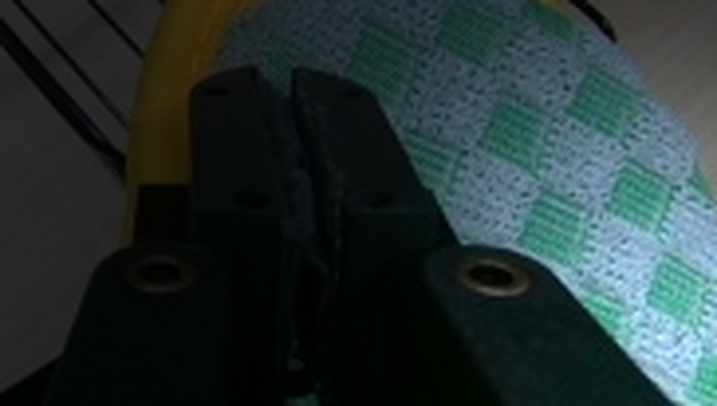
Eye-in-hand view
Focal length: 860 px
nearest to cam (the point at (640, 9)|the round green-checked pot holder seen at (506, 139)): The round green-checked pot holder seen at (506, 139).
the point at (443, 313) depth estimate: 7.2 centimetres.
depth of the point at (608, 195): 14.7 centimetres.
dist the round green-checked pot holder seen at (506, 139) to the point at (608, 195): 2.0 centimetres.
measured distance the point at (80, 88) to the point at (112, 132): 2.0 centimetres.
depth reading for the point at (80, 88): 27.0 centimetres.
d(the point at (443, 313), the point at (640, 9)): 30.6 centimetres.
